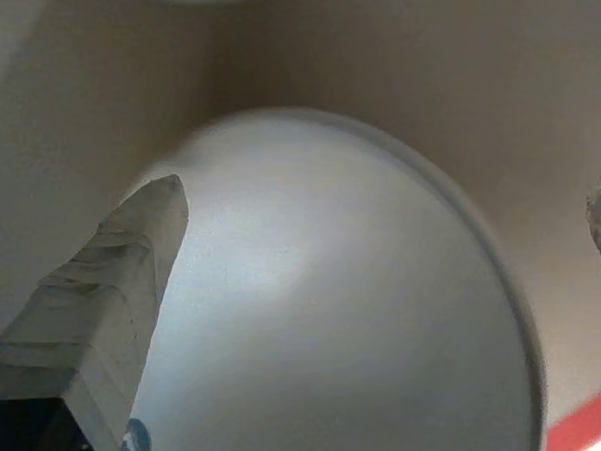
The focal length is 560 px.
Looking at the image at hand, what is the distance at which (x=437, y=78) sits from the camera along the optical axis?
6.89 inches

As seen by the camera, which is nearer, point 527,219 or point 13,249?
point 527,219

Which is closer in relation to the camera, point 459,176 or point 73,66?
point 459,176

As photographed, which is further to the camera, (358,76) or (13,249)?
(13,249)

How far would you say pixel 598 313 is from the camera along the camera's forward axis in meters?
0.150

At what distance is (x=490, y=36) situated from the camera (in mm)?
166

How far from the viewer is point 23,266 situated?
279 millimetres

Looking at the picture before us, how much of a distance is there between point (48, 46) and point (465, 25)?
186 millimetres

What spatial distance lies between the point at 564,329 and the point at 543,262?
20mm

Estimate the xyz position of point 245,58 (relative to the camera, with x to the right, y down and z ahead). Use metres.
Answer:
(-0.020, -0.063, 0.211)

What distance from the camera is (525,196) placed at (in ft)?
0.527

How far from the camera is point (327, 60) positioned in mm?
195

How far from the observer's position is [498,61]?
16.4 centimetres

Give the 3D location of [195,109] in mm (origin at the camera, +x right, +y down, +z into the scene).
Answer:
(-41, -45, 222)

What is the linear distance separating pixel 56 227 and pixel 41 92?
6.2cm

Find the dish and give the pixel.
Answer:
(328,328)

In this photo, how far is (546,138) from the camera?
157 mm

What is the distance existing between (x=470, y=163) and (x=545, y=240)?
33 millimetres
